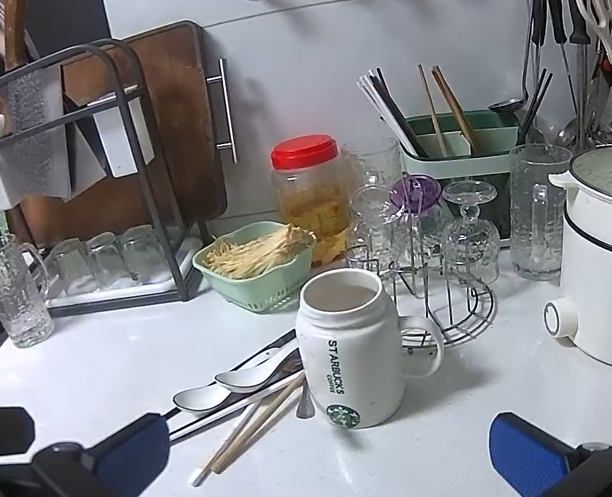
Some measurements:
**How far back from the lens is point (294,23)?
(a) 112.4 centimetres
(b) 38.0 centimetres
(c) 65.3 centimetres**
c

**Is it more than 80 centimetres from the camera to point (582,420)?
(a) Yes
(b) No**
b

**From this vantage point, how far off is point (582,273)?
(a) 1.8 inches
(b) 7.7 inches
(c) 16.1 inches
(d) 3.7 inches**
c

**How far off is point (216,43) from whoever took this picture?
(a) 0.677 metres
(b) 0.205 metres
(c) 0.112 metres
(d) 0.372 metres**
a

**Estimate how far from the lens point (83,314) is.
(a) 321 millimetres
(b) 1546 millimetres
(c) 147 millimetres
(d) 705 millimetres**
d

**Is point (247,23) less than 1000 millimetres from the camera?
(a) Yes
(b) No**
a

